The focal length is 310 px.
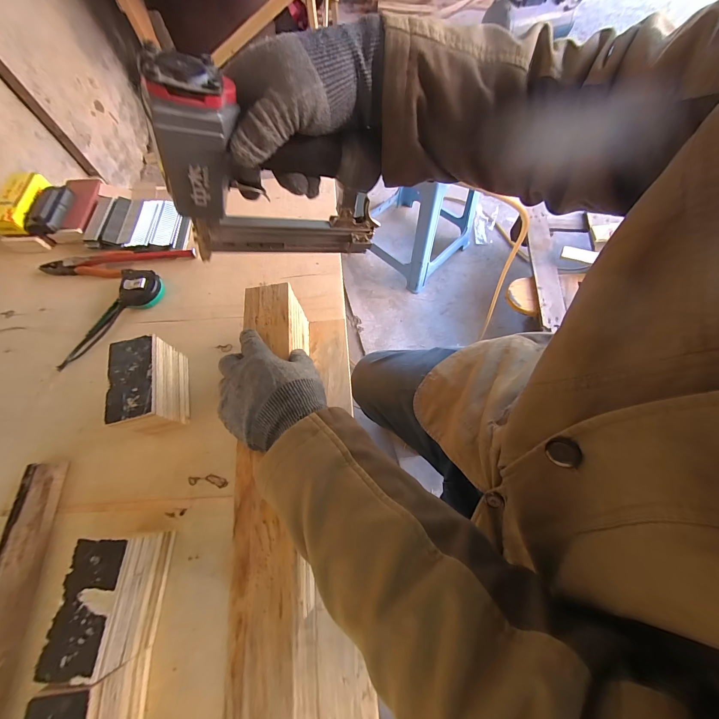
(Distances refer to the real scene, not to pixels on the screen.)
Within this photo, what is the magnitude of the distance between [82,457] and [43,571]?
0.456 feet

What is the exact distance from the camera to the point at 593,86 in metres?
0.237

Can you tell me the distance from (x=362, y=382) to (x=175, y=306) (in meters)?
0.373

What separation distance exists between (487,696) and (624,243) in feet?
0.849

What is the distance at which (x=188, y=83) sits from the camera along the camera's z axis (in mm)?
209

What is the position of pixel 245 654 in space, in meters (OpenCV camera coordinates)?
(-0.098, 0.254, 0.265)

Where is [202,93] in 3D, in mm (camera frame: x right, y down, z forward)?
(-108, -183, 213)

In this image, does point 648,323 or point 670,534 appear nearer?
point 670,534

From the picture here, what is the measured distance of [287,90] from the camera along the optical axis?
9.02 inches

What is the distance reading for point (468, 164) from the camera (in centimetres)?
30.5

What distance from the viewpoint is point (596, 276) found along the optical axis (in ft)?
0.676

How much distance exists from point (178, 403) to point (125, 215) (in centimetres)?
42.4

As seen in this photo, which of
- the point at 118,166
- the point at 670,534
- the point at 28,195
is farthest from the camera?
the point at 118,166

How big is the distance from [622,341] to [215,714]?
55.0 centimetres

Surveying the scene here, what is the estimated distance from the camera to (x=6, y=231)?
55.9cm

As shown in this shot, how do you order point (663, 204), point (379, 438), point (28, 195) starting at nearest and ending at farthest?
point (663, 204)
point (28, 195)
point (379, 438)

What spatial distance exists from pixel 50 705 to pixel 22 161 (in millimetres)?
1361

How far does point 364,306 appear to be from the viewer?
1221mm

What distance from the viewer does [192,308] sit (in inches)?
21.41

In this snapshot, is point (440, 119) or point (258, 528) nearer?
point (440, 119)

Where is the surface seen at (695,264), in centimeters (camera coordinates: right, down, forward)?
(18.6, -5.3, 17.1)

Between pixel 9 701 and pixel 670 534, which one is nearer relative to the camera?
pixel 670 534

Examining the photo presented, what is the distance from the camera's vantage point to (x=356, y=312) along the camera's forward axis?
1.210m
